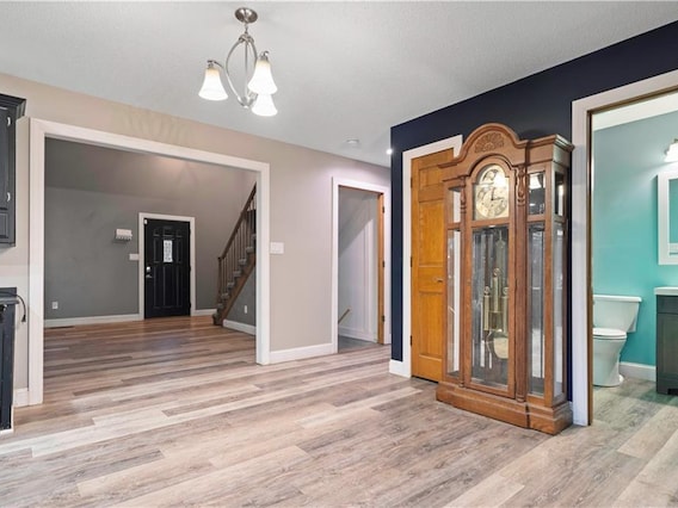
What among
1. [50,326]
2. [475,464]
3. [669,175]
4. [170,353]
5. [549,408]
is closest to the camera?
[475,464]

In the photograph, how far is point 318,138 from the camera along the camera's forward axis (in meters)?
4.45

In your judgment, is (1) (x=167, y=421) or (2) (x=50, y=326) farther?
(2) (x=50, y=326)

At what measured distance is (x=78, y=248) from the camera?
732 cm

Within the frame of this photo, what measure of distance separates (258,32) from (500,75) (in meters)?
1.78

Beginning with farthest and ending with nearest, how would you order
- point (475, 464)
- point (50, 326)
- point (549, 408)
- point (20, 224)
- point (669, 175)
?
point (50, 326) → point (669, 175) → point (20, 224) → point (549, 408) → point (475, 464)

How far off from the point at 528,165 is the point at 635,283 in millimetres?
2139

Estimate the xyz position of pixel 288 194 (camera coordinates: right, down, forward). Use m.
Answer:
(-0.58, -0.68, 4.61)

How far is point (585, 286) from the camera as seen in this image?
2674mm

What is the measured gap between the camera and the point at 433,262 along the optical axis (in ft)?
12.1

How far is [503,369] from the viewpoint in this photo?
9.28 feet

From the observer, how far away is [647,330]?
3755mm

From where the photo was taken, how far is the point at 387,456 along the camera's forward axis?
2236 mm

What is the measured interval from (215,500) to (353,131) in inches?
136

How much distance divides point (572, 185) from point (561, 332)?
101 centimetres

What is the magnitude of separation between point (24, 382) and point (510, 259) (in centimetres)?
367

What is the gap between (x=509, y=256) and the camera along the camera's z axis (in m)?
2.77

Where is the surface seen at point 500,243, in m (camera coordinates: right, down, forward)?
(1.16, -0.07, 2.88)

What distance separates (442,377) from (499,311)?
27.9 inches

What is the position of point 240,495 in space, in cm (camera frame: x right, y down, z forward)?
(-45, 111, 186)

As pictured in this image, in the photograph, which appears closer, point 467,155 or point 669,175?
point 467,155

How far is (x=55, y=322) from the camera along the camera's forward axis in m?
7.00

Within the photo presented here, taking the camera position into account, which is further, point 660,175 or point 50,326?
point 50,326
